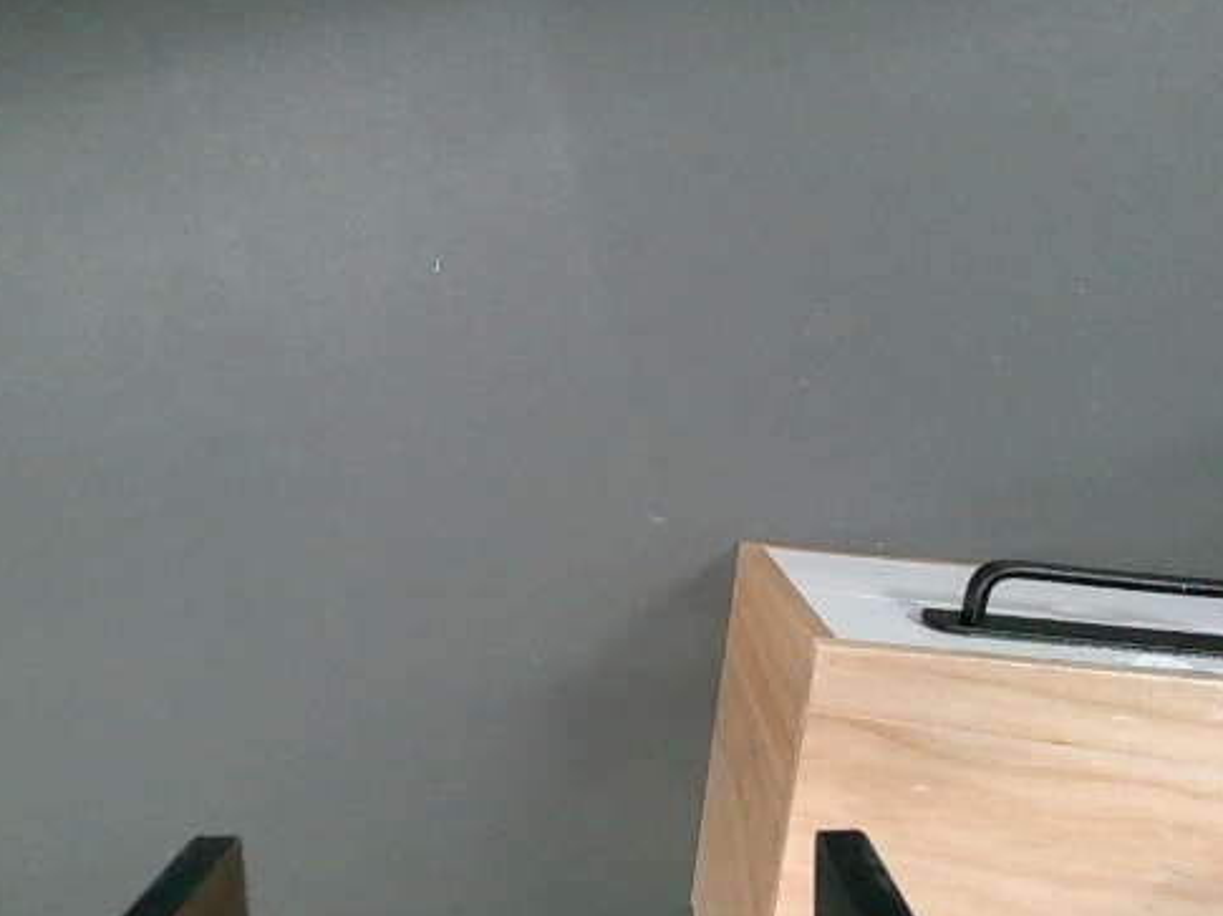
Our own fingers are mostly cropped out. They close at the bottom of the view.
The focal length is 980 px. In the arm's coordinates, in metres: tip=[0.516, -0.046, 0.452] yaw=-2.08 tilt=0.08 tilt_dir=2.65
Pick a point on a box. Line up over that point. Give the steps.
Box: at (1067, 849)
Where the gripper would land: (578, 505)
Gap right in the picture ~ 0.222 m
Gap up in the picture ~ -0.130 m
Picture right, in the arm's axes = (cos(yaw), sin(yaw)) = (cos(-2.08), sin(-2.08)) = (-0.487, -0.873)
Picture up, in the arm's axes = (-sin(yaw), cos(yaw)) = (0.873, -0.487)
Move = gap right * picture right + gap up * picture up = 0.222 * (-0.487, -0.873) + (-0.130) * (0.873, -0.487) = (-0.222, -0.130) m
Goal = tip + move = (0.516, -0.046) + (-0.222, -0.130) = (0.294, -0.176) m
Length of the move = sqrt((-0.222)**2 + (-0.130)**2) = 0.257 m
Lined up before the move (within 0.02 m)? 0.257 >= 0.02, so no
